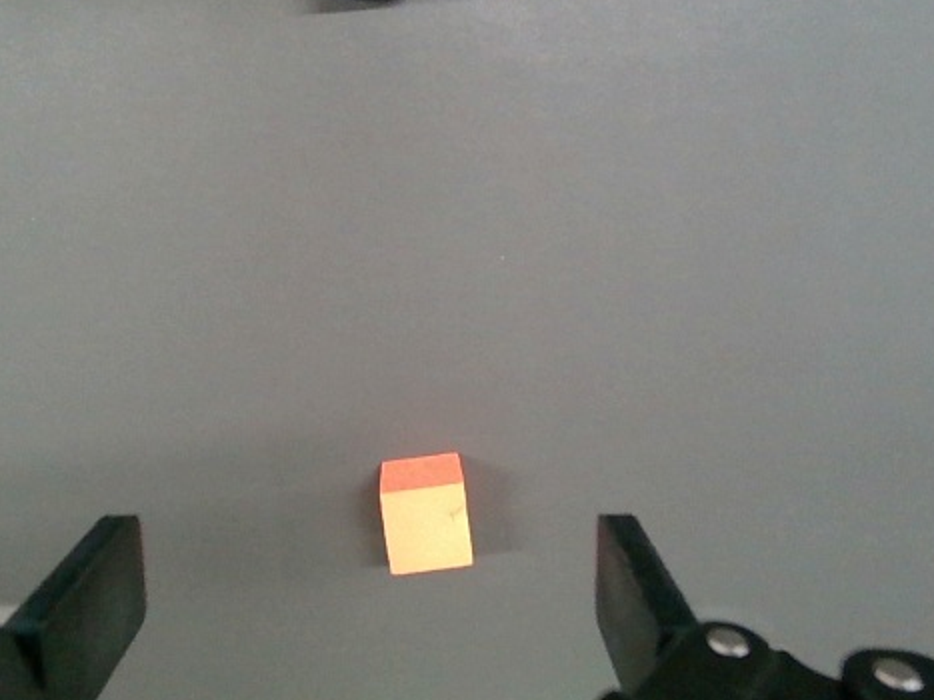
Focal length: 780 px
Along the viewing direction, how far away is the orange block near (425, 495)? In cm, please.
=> ~55.5 cm.
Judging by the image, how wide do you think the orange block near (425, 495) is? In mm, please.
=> ~59 mm.
